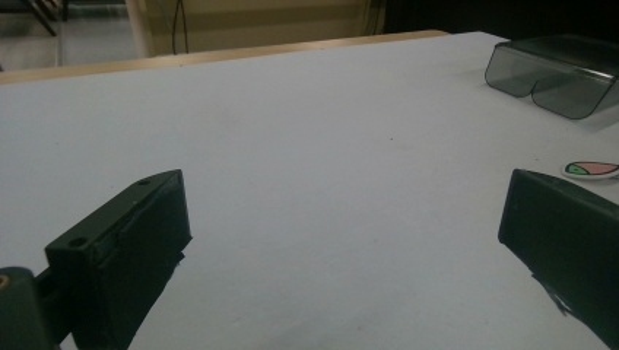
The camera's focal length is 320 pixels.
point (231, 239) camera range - 168 mm
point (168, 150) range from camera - 229 mm
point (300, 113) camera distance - 293 mm
